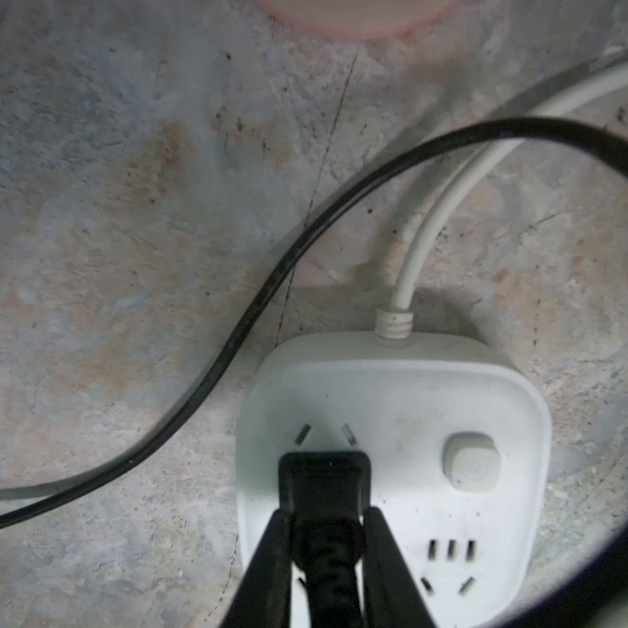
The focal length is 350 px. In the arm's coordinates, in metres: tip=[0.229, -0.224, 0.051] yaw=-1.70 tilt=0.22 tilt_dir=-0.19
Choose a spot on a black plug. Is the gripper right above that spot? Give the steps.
Black plug: at (323, 474)
Spot straight below the gripper: (326, 519)
Offset right in the picture ~ -0.001 m
Offset up in the picture ~ 0.010 m
Picture right, in the arm's axes = (cos(yaw), sin(yaw)) = (cos(-1.70), sin(-1.70)) = (-0.129, -0.992)
Picture up, in the arm's axes = (-sin(yaw), cos(yaw)) = (0.992, -0.129)
Move = offset right * picture right + offset up * picture up = -0.001 * (-0.129, -0.992) + 0.010 * (0.992, -0.129) = (0.010, 0.000) m
New position = tip + move = (0.229, -0.224) + (0.010, 0.000) = (0.239, -0.224) m
Length of the move = sqrt(0.010**2 + 0.000**2) = 0.010 m
Lined up (within 0.02 m)? 0.010 < 0.02, so yes
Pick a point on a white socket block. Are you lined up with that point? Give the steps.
White socket block: at (428, 391)
Spot straight below the gripper: (326, 519)
Offset right in the picture ~ 0.030 m
Offset up in the picture ~ 0.029 m
Picture right, in the arm's axes = (cos(yaw), sin(yaw)) = (cos(-1.70), sin(-1.70)) = (-0.129, -0.992)
Picture up, in the arm's axes = (-sin(yaw), cos(yaw)) = (0.992, -0.129)
Move = offset right * picture right + offset up * picture up = 0.030 * (-0.129, -0.992) + 0.029 * (0.992, -0.129) = (0.025, -0.034) m
New position = tip + move = (0.229, -0.224) + (0.025, -0.034) = (0.254, -0.258) m
Length of the move = sqrt(0.025**2 + (-0.034)**2) = 0.042 m
Lined up (within 0.02 m)? 0.042 >= 0.02, so no
